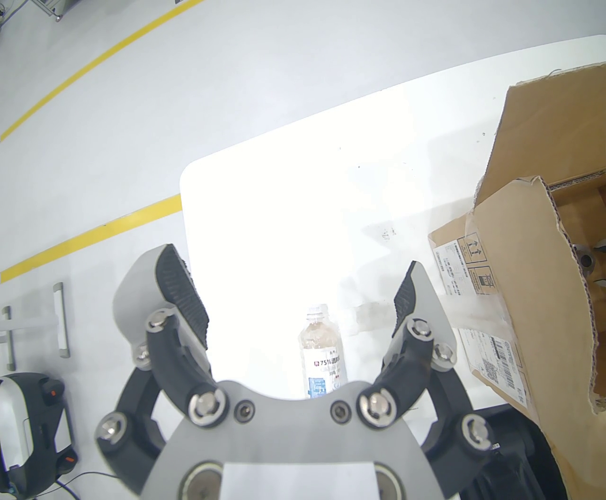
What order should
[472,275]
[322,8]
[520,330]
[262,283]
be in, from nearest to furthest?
[520,330] < [472,275] < [262,283] < [322,8]

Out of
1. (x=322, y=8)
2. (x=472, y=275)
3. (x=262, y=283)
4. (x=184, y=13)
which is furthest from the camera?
(x=184, y=13)

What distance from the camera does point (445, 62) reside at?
3.237 feet

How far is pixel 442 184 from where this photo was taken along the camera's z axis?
0.390 m

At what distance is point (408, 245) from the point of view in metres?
0.393

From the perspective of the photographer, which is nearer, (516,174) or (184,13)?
(516,174)

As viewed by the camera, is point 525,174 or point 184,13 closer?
point 525,174

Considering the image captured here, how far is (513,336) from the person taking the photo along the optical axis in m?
0.206

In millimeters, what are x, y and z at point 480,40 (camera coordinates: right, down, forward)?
(890, -1014, 958)

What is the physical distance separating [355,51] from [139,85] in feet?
4.482

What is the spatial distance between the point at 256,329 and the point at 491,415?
2.450 ft

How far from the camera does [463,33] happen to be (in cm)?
97.8

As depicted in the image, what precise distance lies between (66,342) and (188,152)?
1.393m

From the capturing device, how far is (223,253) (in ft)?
1.555

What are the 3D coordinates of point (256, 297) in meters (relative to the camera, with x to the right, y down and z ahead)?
(-0.074, 0.090, 0.447)

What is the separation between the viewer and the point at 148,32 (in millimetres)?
1441

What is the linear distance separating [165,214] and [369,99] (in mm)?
1191

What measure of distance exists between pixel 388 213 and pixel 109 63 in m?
2.292

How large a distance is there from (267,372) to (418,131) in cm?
53.3

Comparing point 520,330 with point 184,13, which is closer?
point 520,330

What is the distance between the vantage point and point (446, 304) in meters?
0.366

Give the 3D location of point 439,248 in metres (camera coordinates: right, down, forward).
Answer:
(0.229, -0.005, 0.351)

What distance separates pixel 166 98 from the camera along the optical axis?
1.333 meters
